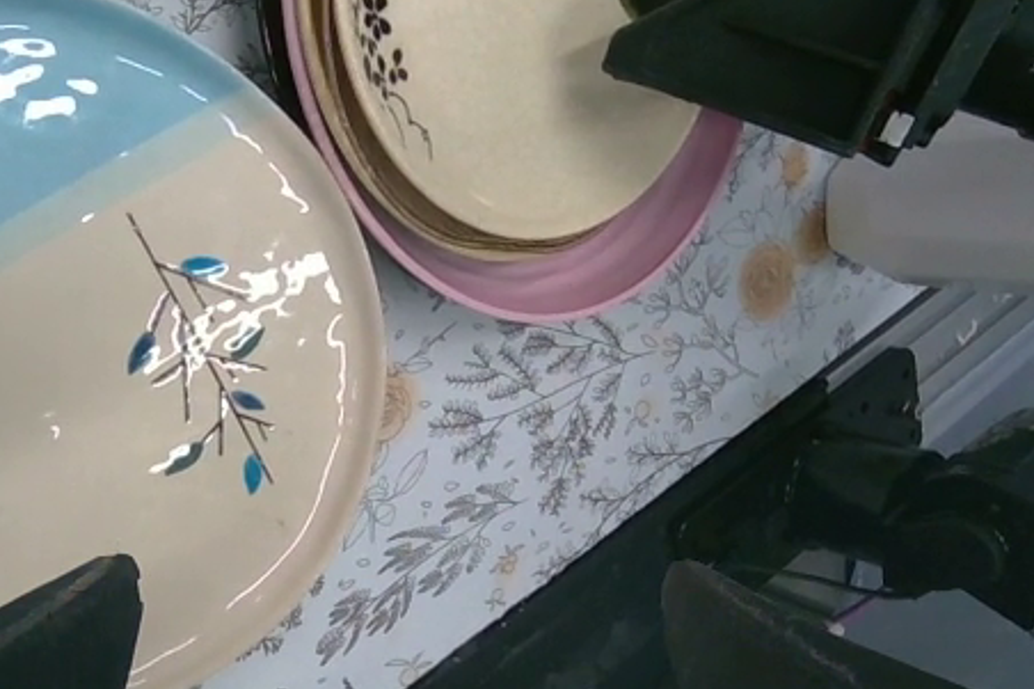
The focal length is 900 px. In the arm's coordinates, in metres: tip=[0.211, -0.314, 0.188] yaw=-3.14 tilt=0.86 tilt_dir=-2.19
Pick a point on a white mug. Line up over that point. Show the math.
White mug: at (987, 207)
Spot straight below the gripper: (136, 449)
Offset right in the picture ≈ 0.338 m
Offset up in the picture ≈ 0.079 m
Picture right, in the arm's axes = (cos(yaw), sin(yaw)) = (cos(-3.14), sin(-3.14)) = (-1.000, -0.002)
Picture up, in the arm's axes = (-sin(yaw), cos(yaw)) = (0.002, -1.000)
Move = offset right × picture right + offset up × picture up = 0.338 × (-1.000, -0.002) + 0.079 × (0.002, -1.000) = (-0.338, -0.080) m
Goal = tip + move = (0.211, -0.314) + (-0.338, -0.080) = (-0.127, -0.394) m
Distance to move = √((-0.338)² + (-0.080)²) = 0.347 m
Lined up to begin with (within 0.02 m)? 0.347 ≥ 0.02, so no
